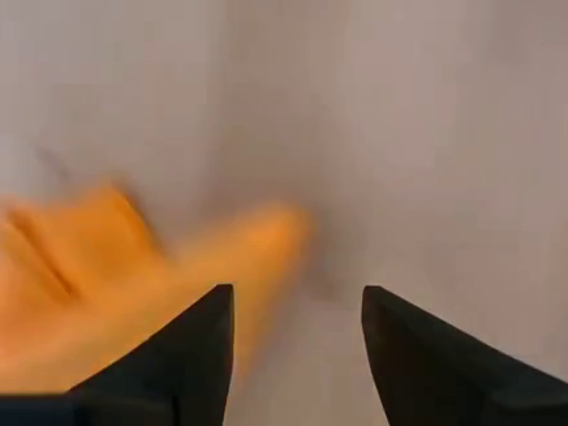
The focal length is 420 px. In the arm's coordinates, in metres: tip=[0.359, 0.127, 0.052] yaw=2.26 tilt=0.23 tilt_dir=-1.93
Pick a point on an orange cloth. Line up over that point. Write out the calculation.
Orange cloth: pixel (78, 291)
Going straight down, the gripper lands at: (314, 258)
Gap right in the picture ≈ -0.087 m
Gap up in the picture ≈ -0.009 m
Picture right, in the arm's axes = (cos(yaw), sin(yaw)) = (cos(2.26), sin(2.26)) = (-0.636, 0.772)
Picture up, in the arm's axes = (-sin(yaw), cos(yaw)) = (-0.772, -0.636)
Move = gap right · picture right + gap up · picture up = -0.087 · (-0.636, 0.772) + (-0.009) · (-0.772, -0.636) = (0.062, -0.061) m
New position = tip + move = (0.359, 0.127) + (0.062, -0.061) = (0.421, 0.066) m
Distance to move = √(0.062² + (-0.061)²) = 0.087 m
Lined up before moving (within 0.02 m)? 0.087 ≥ 0.02, so no
